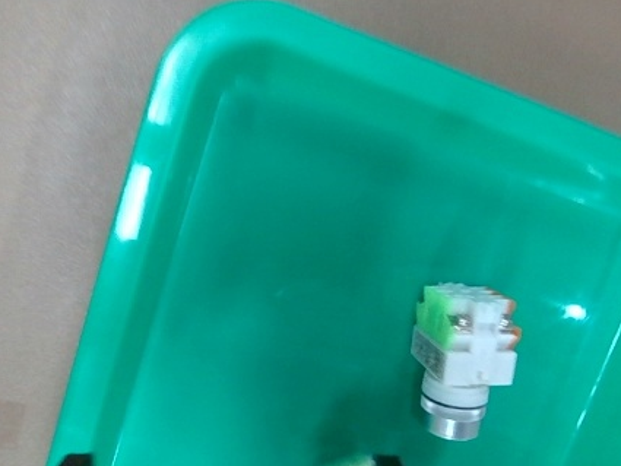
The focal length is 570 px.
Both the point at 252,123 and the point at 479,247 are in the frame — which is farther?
the point at 479,247

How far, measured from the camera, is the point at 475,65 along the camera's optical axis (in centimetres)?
24.7

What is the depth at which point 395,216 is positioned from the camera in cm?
24.9

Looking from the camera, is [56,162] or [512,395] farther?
[512,395]

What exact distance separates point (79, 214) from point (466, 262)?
168 mm

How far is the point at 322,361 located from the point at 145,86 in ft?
0.453

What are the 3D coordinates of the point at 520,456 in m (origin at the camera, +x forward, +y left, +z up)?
(0.285, -0.105, -0.112)

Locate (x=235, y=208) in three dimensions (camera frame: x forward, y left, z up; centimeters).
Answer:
(23.3, 3.1, 1.0)

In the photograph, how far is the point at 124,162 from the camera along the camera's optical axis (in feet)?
0.727

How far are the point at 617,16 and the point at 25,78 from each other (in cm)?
24.7

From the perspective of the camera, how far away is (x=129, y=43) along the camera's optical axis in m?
0.215

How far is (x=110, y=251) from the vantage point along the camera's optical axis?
0.199 meters

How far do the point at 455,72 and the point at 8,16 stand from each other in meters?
0.165

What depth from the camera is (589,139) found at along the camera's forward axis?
0.750ft

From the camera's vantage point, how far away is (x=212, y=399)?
0.244 meters

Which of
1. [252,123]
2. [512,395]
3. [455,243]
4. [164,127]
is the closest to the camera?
[164,127]

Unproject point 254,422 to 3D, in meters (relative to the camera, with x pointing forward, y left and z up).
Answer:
(0.250, 0.025, -0.086)

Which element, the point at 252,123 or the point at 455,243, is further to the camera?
the point at 455,243

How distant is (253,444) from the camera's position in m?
0.252

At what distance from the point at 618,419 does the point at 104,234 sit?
25.5cm

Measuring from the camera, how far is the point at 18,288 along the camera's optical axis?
8.64 inches

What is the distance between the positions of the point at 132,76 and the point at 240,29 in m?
0.050

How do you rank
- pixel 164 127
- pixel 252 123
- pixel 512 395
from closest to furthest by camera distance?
pixel 164 127 < pixel 252 123 < pixel 512 395
